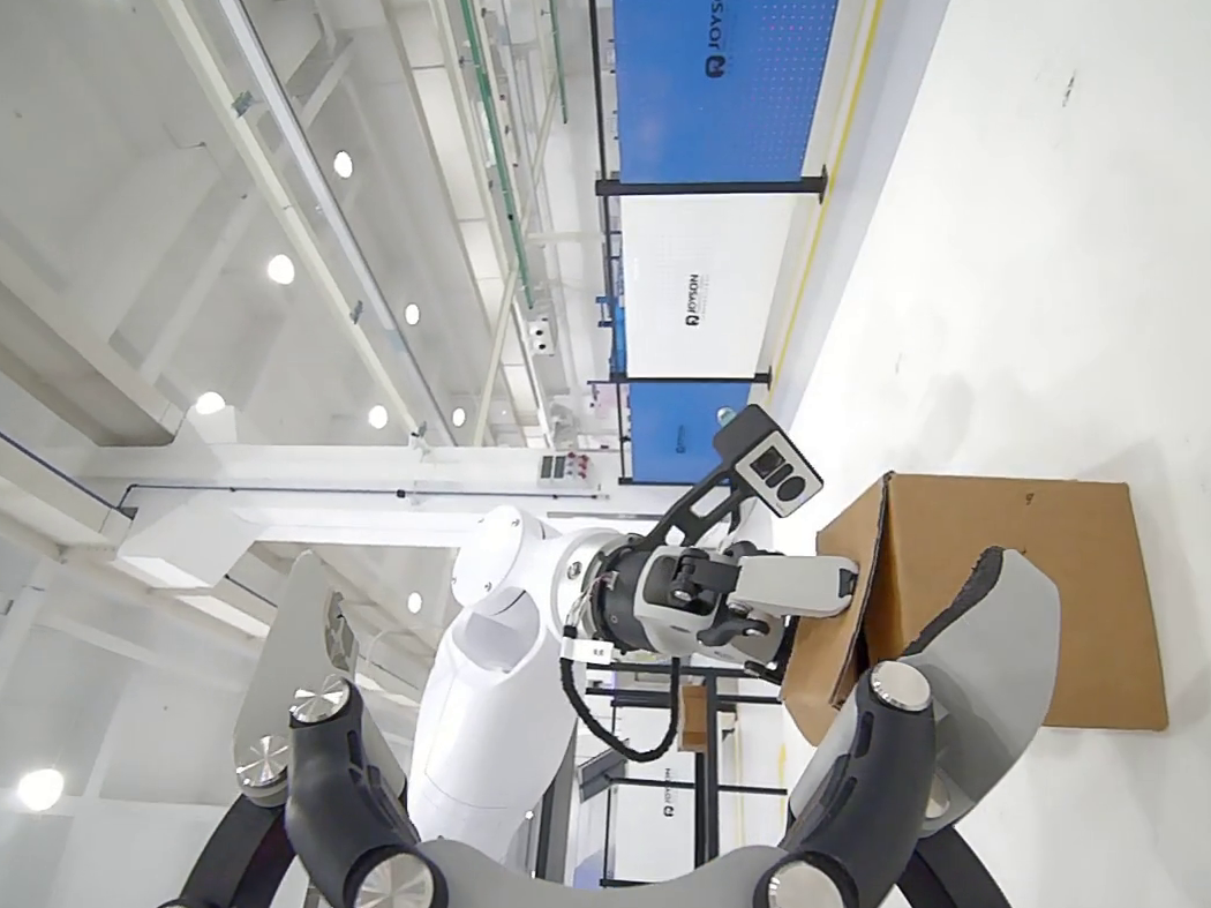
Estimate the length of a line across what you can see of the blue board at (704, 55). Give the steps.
Actual size ≈ 83.1 cm
Edges: (616, 55), (826, 55)
Size in pixels = 826 - 616 = 210 px
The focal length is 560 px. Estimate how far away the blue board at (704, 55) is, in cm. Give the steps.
Distance = focal length × actual size / size in pixels = 560 × 83.1 / 210 = 221.6 cm
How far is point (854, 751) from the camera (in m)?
0.073
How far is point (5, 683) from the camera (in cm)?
248.4
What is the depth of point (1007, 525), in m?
0.177
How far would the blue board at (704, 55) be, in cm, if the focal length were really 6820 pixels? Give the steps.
Distance = focal length × actual size / size in pixels = 6820 × 83.1 / 210 = 2698.8 cm
